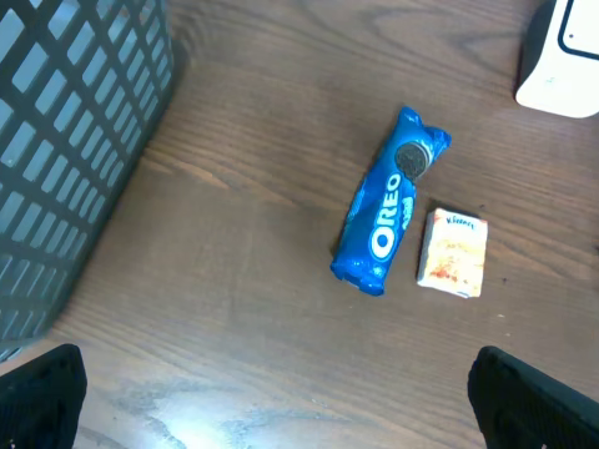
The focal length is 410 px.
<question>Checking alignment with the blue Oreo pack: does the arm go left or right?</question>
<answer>right</answer>
